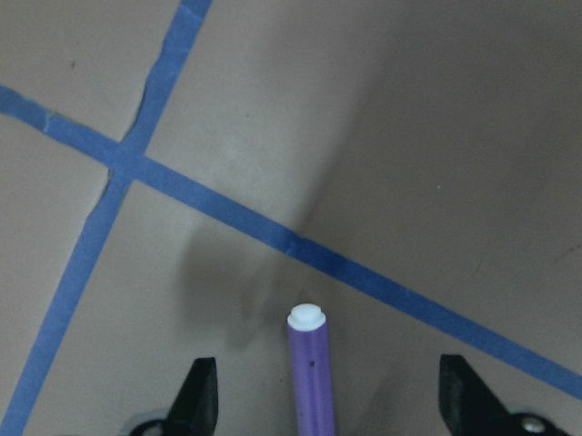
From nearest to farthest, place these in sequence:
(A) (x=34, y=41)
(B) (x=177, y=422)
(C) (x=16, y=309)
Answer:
(B) (x=177, y=422), (A) (x=34, y=41), (C) (x=16, y=309)

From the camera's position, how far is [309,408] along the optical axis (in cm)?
17.2

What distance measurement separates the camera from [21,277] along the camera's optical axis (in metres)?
0.169

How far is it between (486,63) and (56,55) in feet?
0.505

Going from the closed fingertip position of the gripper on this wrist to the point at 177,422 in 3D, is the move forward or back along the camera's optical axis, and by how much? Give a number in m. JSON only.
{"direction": "back", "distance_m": 0.050}

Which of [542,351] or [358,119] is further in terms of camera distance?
[542,351]

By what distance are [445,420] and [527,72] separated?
0.127m

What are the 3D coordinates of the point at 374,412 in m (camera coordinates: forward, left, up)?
(0.184, -0.035, -0.085)

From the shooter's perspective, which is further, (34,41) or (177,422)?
(34,41)

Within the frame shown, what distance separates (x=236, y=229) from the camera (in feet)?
0.541

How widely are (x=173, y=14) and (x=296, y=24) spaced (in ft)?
0.141

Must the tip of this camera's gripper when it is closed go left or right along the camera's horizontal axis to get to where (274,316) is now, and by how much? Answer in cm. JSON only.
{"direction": "left", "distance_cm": 2.0}

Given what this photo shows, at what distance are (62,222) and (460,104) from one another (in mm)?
158

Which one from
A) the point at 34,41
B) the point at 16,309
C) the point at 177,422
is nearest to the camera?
the point at 177,422

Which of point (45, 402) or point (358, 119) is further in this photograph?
point (45, 402)

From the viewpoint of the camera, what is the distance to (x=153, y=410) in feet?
0.601

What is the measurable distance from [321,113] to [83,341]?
0.135 meters

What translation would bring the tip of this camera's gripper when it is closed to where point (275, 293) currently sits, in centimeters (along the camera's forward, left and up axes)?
(1.1, 2.0, 2.7)

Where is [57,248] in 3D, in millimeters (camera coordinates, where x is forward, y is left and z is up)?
(166, 93, -11)

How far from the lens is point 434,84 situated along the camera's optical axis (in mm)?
153

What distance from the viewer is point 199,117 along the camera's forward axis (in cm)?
15.5

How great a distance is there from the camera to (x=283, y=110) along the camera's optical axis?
6.09 inches

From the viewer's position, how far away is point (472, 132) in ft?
0.514

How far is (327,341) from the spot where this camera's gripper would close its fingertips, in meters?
0.013

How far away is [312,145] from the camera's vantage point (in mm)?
158

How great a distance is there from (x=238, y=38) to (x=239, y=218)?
65 millimetres

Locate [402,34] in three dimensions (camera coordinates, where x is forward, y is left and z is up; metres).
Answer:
(0.149, -0.038, 0.065)
